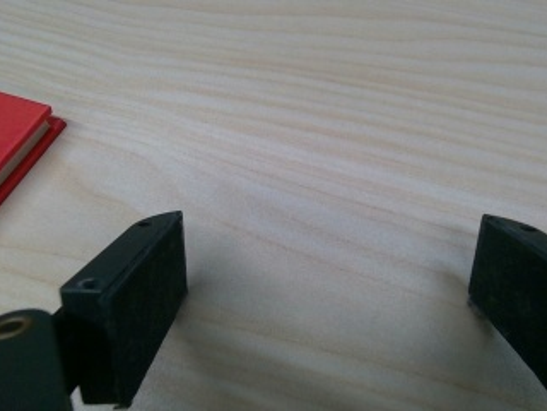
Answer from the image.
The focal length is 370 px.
Q1. Tell me the distance from the camera to the spot at (298, 91). Report lengths in mm.
A1. 139

Q2. Work out how far the spot at (231, 112) is from the camera's viewpoint. Report lengths in mm.
A2. 135

Q3. Looking at this photo, is the spot at (113, 105) or the spot at (111, 377) farther from where the picture was taken?
A3. spot at (113, 105)

Q4. Which one is less deep in the scene, the spot at (260, 41) or the spot at (217, 122)?
A4. spot at (217, 122)

Q5. Please estimate how far the spot at (217, 122) lies from the spot at (231, 112). Report lengths in mm.
A5. 7

Q6. Measure how far the spot at (260, 41) and the spot at (111, 377) are from each other. Report lengths in mm.
A6. 133

